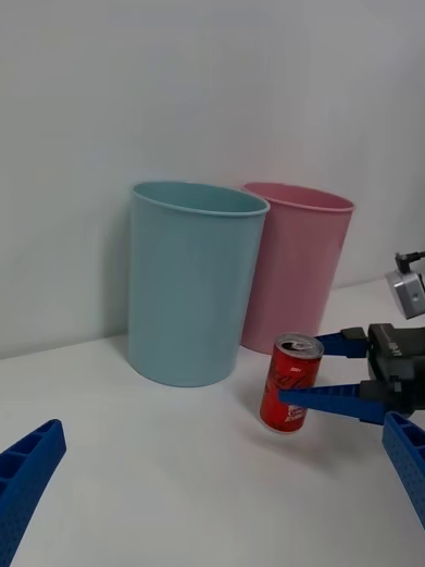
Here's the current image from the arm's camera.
Checking the point at 24,459 against the can near 287,372, the one with less depth is the point at 24,459.
The z-distance from the camera to the point at 236,538 is 31.6 centimeters.
Of the point at 333,538 and the point at 130,82, the one nearer the lens is the point at 333,538.
